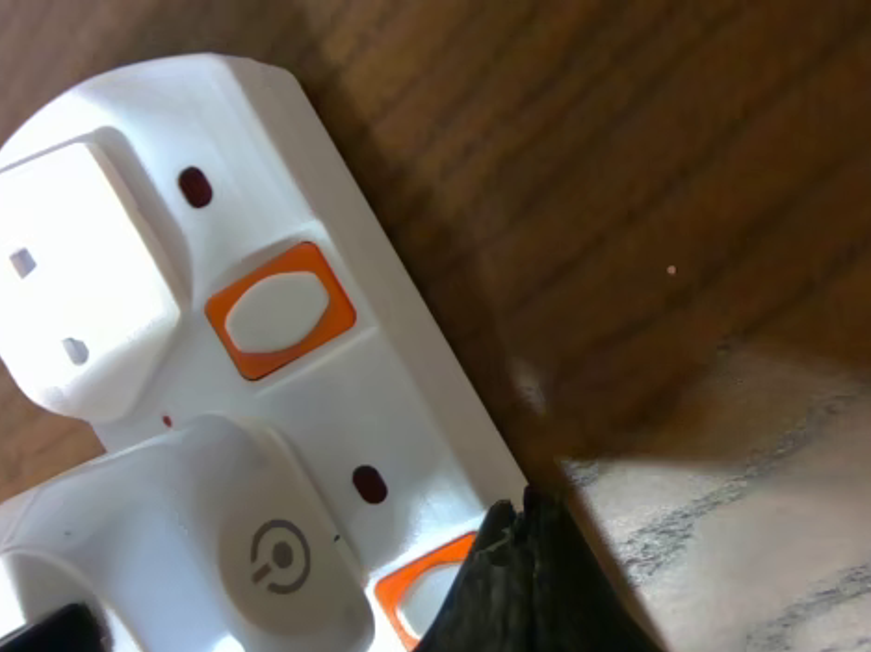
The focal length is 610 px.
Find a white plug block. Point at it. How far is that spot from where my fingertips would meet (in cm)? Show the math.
Where the fingertips would meet: pixel (501, 553), depth ≈ 9.5 cm
White plug block: pixel (69, 296), depth ≈ 10.1 cm
Forward = object depth - fingertip depth = 10.1 - 9.5 = 0.6 cm
Right of the fingertips ≈ -7.3 cm
Down from the fingertips ≈ -4.1 cm
Total distance = √(forward² + right² + down²) = √(0.6² + (-7.3)² + (-4.1)²) = 8.4 cm
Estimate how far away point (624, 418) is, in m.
0.104
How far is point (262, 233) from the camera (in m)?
0.095
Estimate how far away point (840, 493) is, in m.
0.095
